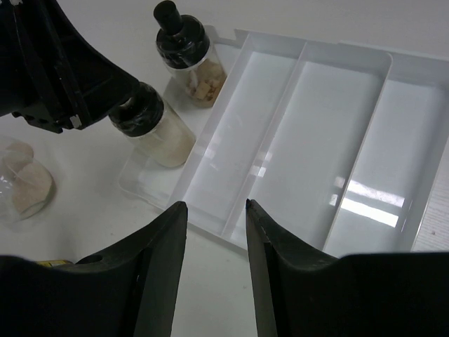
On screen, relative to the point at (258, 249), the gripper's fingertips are higher.
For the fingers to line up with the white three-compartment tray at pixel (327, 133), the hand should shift 128mm right.
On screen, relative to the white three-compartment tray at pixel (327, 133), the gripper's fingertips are lower.
